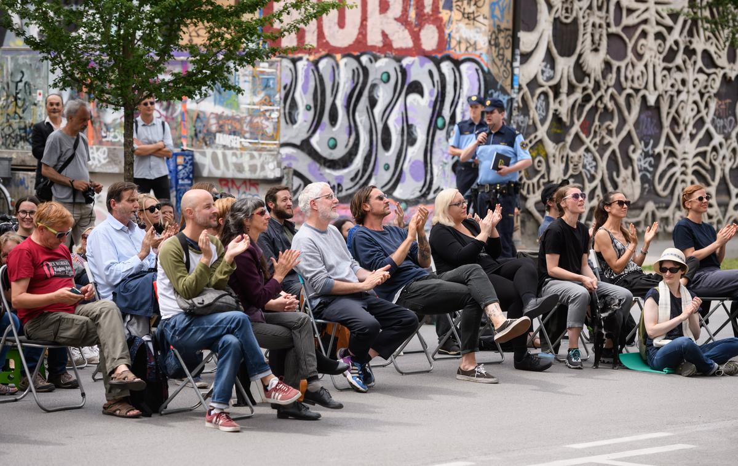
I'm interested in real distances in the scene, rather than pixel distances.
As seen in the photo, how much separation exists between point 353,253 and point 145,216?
2154 millimetres

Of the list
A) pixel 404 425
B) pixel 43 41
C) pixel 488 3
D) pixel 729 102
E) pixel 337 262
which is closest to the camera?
pixel 404 425

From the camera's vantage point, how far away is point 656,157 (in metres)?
47.2

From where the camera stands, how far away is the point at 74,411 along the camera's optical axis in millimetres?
15555

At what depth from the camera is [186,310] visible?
575 inches

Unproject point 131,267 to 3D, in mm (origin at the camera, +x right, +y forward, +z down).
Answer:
(-1867, 17078, 269)

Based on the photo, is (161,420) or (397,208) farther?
(397,208)

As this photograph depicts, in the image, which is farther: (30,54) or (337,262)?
(30,54)

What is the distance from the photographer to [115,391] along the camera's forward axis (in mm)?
15055

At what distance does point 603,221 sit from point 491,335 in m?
1.90

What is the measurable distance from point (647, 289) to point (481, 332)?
5.62 ft

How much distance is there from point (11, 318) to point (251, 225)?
195cm

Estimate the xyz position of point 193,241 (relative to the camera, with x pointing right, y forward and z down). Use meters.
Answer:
(-1.21, 14.94, 0.06)

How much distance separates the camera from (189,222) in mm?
14937

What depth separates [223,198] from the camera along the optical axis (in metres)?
17.1

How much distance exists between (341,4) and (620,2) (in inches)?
746

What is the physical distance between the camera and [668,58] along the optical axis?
46906 millimetres

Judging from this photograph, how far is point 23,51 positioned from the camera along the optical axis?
39375mm

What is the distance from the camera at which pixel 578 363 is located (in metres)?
20.2

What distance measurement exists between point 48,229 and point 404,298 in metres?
4.48

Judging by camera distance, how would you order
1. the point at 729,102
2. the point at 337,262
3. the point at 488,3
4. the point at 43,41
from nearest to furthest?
the point at 337,262 → the point at 43,41 → the point at 488,3 → the point at 729,102

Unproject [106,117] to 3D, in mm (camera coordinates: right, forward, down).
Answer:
(-4648, 38344, -2049)
